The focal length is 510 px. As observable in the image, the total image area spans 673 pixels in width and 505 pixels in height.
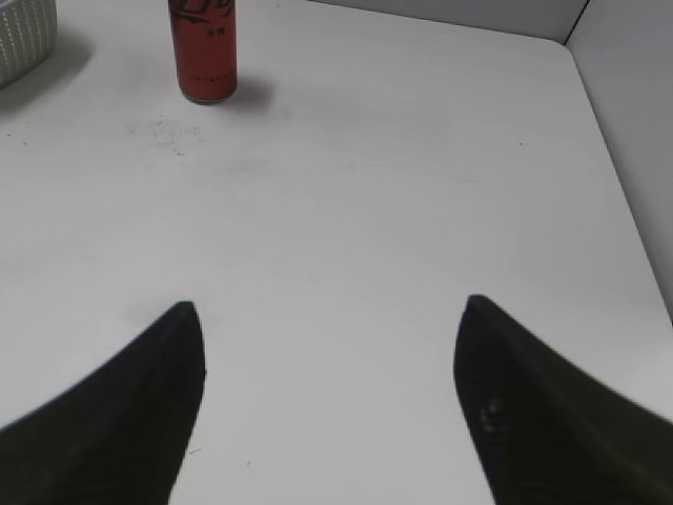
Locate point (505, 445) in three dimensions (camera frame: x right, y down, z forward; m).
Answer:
(0.031, 0.039, 0.096)

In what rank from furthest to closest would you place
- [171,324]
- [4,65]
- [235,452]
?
[4,65] → [235,452] → [171,324]

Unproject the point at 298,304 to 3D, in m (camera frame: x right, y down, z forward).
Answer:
(-0.029, 0.051, 0.366)

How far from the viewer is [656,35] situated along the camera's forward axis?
0.473 meters

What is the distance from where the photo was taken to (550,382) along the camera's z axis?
0.273 feet

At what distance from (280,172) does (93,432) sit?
0.385 m

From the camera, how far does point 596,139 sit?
1.722 ft

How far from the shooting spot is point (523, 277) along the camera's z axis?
40.5 cm

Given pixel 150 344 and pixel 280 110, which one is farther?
pixel 280 110

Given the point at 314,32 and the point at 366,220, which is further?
the point at 314,32

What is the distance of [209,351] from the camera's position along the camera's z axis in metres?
0.336

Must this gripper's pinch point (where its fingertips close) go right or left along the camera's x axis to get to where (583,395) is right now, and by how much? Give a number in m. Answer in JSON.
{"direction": "right", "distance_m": 0.039}

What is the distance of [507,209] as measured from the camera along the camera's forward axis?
0.449 metres

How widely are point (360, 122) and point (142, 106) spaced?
202mm

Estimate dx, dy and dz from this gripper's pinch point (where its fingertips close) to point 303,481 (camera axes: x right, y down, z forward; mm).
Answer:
(-19, 115, 172)

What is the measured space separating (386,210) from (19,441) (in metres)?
0.375

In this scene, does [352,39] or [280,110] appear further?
[352,39]

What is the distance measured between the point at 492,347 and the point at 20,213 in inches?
15.49

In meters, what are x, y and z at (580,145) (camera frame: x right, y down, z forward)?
(0.240, -0.087, 0.516)

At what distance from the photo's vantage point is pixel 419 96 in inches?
21.14

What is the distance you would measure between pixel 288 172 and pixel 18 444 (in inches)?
15.29

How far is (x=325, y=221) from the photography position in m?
0.417

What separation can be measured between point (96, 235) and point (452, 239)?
274 millimetres

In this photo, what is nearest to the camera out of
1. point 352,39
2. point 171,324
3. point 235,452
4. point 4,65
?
point 171,324

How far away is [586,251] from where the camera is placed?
42.9cm

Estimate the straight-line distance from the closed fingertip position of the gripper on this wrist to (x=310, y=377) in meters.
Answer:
0.223

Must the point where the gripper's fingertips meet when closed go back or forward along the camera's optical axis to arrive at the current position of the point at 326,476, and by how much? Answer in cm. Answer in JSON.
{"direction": "forward", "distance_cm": 17.5}
